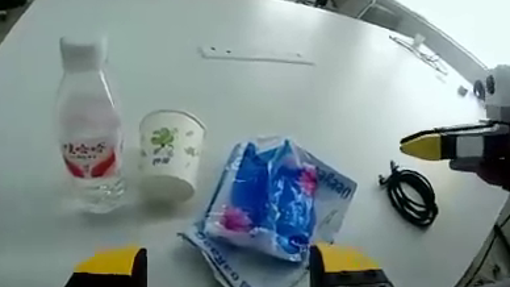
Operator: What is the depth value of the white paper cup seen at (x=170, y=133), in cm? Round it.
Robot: 27 cm or so.
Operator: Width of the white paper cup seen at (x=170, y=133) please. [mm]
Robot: Maybe 57 mm.
